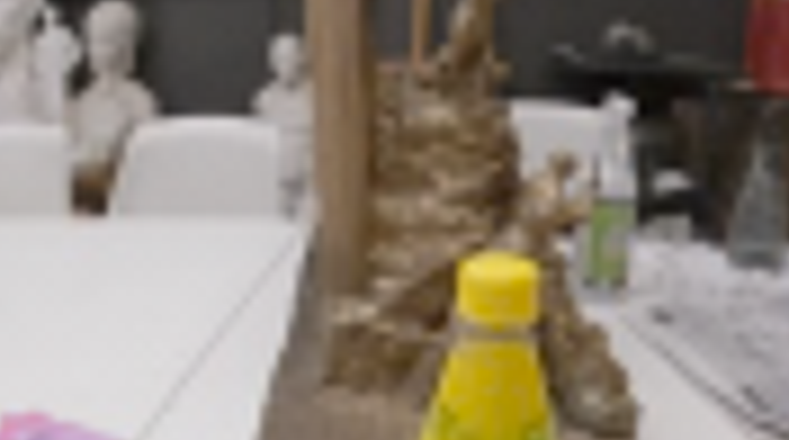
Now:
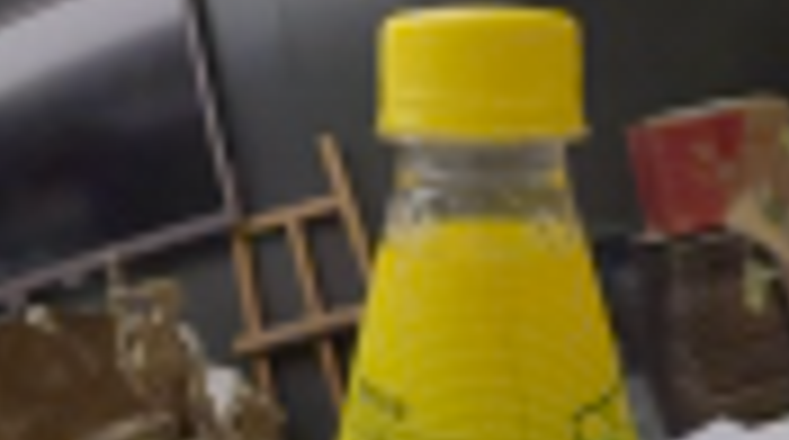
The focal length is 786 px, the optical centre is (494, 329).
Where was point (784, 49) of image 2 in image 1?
out of view
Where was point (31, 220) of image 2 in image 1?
out of view
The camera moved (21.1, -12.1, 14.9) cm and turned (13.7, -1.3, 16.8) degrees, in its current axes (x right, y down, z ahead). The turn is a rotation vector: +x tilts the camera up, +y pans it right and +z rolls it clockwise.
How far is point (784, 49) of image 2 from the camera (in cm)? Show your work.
Match in image 1: out of view, so can't triangulate
Depth: about 242.0 cm
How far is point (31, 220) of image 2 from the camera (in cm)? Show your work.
Match in image 1: out of view, so can't triangulate
Depth: about 217.2 cm
